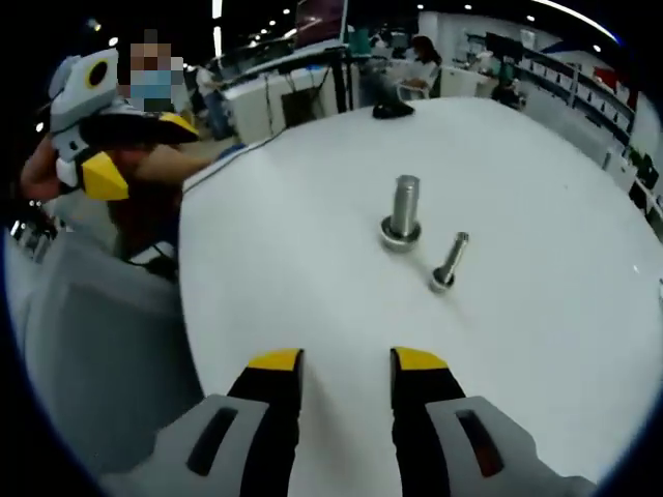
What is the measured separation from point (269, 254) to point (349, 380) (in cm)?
13.7

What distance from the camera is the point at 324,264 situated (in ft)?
0.63

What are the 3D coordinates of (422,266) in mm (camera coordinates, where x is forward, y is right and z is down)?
(178, 71, 12)

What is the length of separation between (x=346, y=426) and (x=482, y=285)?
0.15 m

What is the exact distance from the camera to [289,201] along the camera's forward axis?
10.10 inches

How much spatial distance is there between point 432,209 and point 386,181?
0.231 feet

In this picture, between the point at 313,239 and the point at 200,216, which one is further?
the point at 200,216

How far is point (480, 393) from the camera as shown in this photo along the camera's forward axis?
106mm

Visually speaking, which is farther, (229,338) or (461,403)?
(229,338)

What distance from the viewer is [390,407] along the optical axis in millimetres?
115

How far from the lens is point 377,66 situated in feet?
5.02

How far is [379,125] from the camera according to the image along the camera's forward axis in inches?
15.14

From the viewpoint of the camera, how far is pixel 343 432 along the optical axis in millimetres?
107

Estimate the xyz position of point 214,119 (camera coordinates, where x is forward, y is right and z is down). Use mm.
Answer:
(2528, -1916, -2061)

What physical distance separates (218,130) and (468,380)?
12.479 feet

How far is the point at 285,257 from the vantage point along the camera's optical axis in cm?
20.4

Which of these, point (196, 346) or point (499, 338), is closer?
point (499, 338)

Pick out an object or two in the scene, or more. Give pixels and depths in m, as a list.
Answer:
- small bolt (452, 259): 0.133 m
